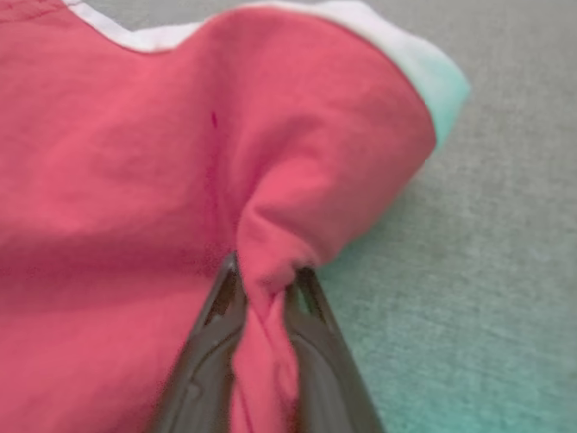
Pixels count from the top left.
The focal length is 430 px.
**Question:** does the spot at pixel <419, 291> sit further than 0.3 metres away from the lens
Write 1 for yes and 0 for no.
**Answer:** 0

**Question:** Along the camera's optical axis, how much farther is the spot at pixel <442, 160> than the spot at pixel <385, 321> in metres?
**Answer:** 0.031 metres.

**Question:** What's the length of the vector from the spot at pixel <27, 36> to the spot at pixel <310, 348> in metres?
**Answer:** 0.119 metres.

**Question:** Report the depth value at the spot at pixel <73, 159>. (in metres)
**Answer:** 0.096 metres.

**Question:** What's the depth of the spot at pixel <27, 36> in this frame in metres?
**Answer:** 0.118 metres.

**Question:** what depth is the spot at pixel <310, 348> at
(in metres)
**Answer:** 0.071 metres.

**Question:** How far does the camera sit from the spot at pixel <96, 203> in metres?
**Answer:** 0.091 metres.

